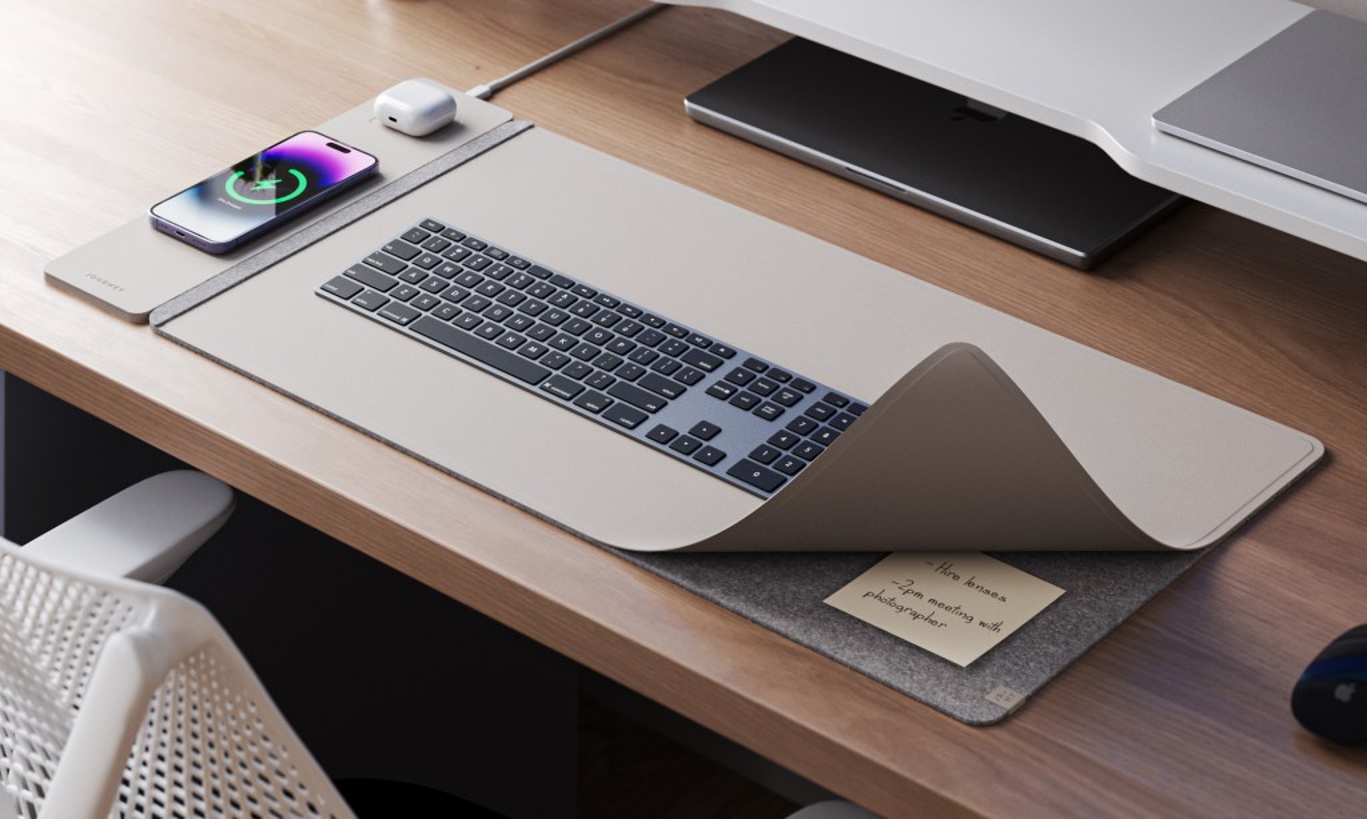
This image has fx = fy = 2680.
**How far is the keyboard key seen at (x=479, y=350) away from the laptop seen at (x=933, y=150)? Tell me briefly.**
Roughly 0.36 meters in a straight line.

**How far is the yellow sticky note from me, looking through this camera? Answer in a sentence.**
It's 1.37 meters away.

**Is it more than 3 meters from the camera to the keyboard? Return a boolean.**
False

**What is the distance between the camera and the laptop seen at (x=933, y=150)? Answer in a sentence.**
It's roughly 1.72 meters from the lens.

